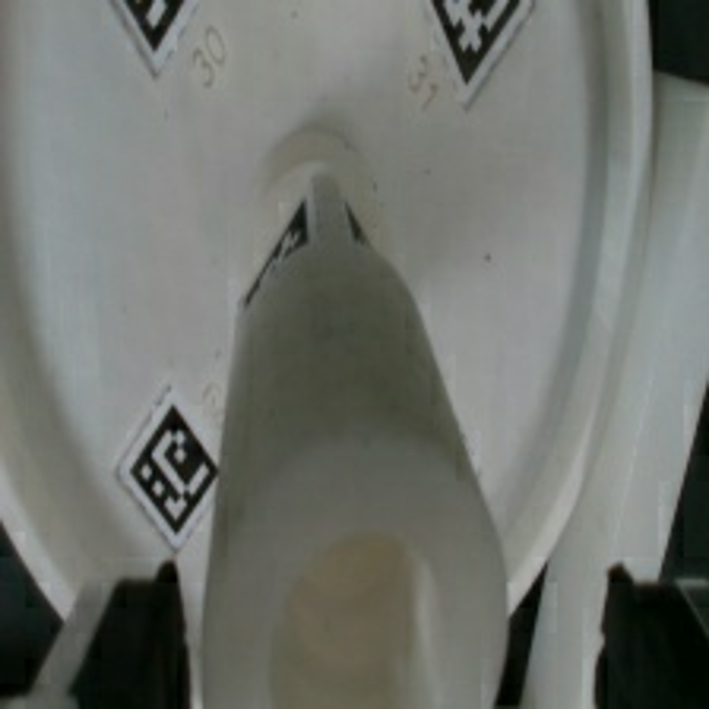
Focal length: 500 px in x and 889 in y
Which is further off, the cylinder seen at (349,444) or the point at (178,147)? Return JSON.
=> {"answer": "point at (178,147)"}
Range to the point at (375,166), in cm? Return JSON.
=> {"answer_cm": 15.0}
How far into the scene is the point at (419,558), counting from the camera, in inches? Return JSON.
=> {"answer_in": 2.6}
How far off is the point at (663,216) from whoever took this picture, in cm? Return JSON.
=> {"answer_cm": 14.9}
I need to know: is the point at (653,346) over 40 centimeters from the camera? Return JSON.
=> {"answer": false}
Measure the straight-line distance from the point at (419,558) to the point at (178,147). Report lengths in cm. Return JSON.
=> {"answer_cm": 10.6}
